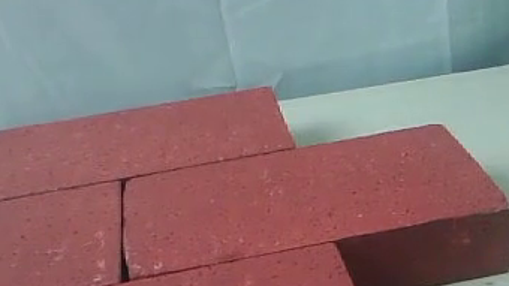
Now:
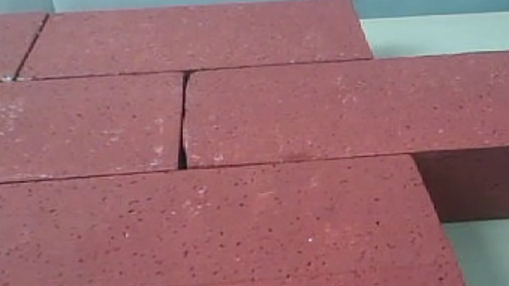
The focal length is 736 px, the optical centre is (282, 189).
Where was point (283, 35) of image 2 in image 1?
[211, 132]
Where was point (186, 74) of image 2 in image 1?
[122, 182]
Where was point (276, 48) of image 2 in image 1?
[205, 147]
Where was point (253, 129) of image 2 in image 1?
[188, 233]
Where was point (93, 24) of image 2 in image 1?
[30, 140]
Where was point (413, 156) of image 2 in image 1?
[337, 244]
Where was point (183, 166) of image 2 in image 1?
[125, 279]
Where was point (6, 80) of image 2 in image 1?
out of view
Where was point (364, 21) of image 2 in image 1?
[288, 106]
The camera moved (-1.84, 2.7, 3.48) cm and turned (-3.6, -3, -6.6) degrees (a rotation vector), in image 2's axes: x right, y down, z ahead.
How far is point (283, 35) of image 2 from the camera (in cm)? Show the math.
Match in image 1: (211, 132)
Lens distortion: small
Corrected for the turn = (211, 132) rotated by (3.6, 3, 6.6) degrees = (259, 80)
Shift in y = 80 − 35 = 45 px
Pixels from centre = 80 − 189 = -109 px
Depth = (focal length × move down − pixels from centre × move ahead) ÷ shift = (736 × 2.7 − (-109) × 3.48) ÷ 45 = (1987.2 − (-379.32)) ÷ 45 = 2366.52 ÷ 45 = 52.6 cm
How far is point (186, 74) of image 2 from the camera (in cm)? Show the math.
Match in image 1: (122, 182)
Lens distortion: small
Corrected for the turn = (122, 182) rotated by (3.6, 3, 6.6) degrees = (166, 120)
Shift in y = 120 − 74 = 46 px
Pixels from centre = 120 − 189 = -69 px
Depth = (focal length × move down − pixels from centre × move ahead) ÷ shift = (736 × 2.7 − (-69) × 3.48) ÷ 46 = (1987.2 − (-240.12)) ÷ 46 = 2227.32 ÷ 46 = 48.4 cm
